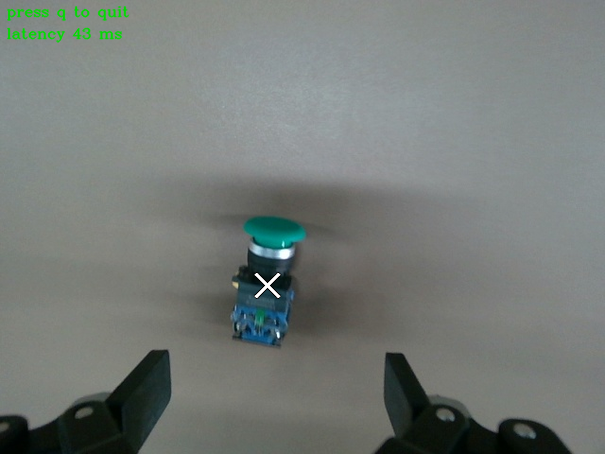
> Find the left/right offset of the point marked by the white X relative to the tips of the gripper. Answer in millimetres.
12 millimeters left.
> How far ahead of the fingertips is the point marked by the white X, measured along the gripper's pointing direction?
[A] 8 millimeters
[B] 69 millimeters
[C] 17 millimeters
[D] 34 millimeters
[B] 69 millimeters
